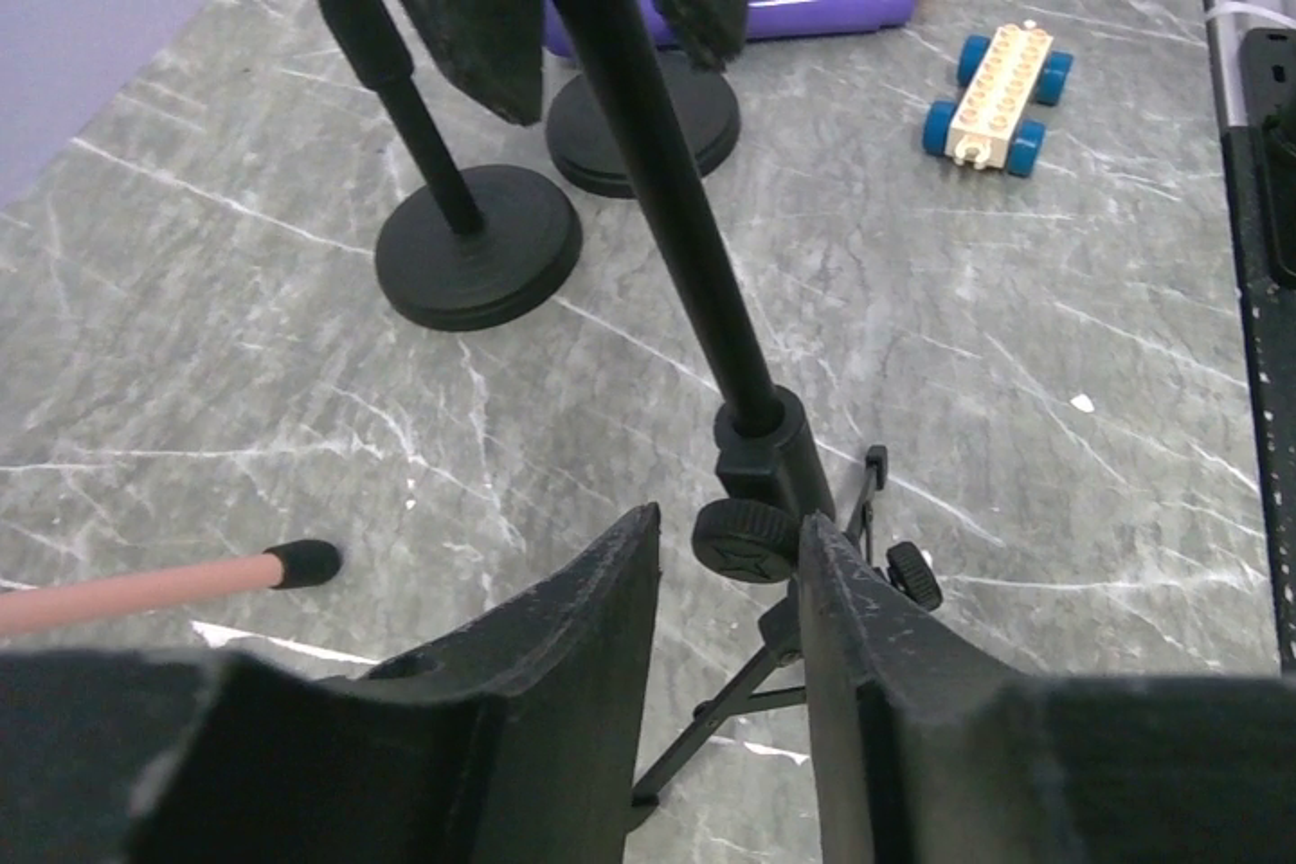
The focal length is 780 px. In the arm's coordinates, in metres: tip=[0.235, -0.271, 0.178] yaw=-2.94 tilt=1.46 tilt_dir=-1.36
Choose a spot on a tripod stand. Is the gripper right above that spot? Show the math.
Tripod stand: pixel (771, 472)
Going straight down, the gripper lands at: (730, 532)
Error right in the image ≈ 0.008 m
Error up in the image ≈ 0.010 m
Image right, in the arm's axes = (cos(yaw), sin(yaw)) = (cos(-2.94), sin(-2.94)) = (-0.980, -0.200)
Image up, in the arm's axes = (-sin(yaw), cos(yaw)) = (0.200, -0.980)
Move = error right · image right + error up · image up = 0.008 · (-0.980, -0.200) + 0.010 · (0.200, -0.980) = (-0.006, -0.011) m
New position = tip + move = (0.235, -0.271) + (-0.006, -0.011) = (0.229, -0.282) m
Distance to move = √((-0.006)² + (-0.011)²) = 0.013 m
Lined up (within 0.02 m)? 0.013 < 0.02, so yes
